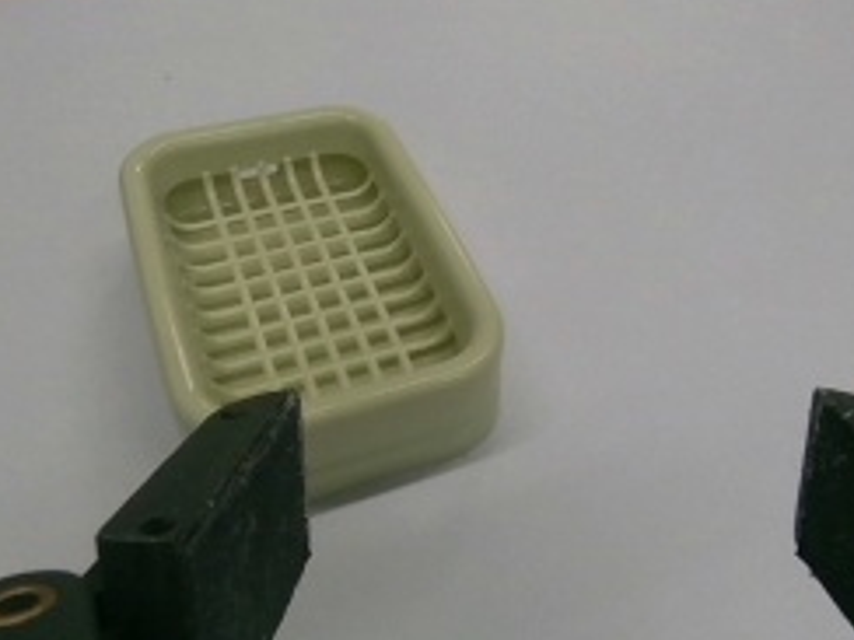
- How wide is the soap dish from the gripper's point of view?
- 3.3 inches
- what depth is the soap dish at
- 8.6 inches
